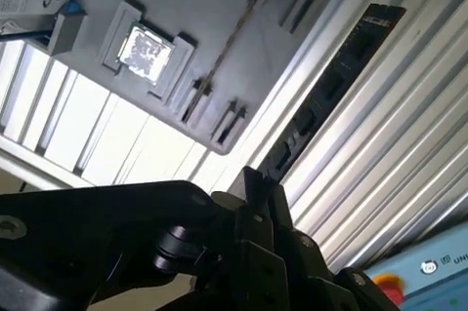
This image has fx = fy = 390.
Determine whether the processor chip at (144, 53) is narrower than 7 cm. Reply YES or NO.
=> YES
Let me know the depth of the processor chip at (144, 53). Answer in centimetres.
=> 31.0 cm
